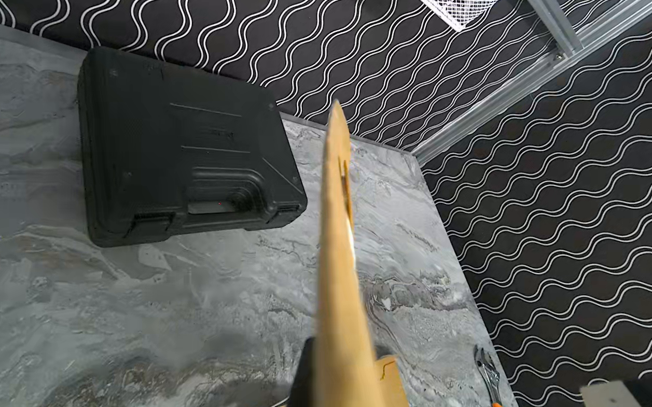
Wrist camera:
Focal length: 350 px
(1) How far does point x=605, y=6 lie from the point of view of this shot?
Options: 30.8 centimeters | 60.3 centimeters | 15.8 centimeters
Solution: 60.3 centimeters
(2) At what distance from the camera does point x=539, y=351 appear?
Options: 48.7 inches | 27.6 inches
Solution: 27.6 inches
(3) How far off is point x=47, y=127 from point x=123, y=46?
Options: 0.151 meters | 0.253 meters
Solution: 0.151 meters
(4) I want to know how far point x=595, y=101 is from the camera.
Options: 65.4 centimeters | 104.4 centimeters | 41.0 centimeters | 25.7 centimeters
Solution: 65.4 centimeters
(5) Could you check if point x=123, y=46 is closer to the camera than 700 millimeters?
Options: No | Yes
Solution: Yes
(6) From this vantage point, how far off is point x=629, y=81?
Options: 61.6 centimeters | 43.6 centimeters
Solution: 61.6 centimeters
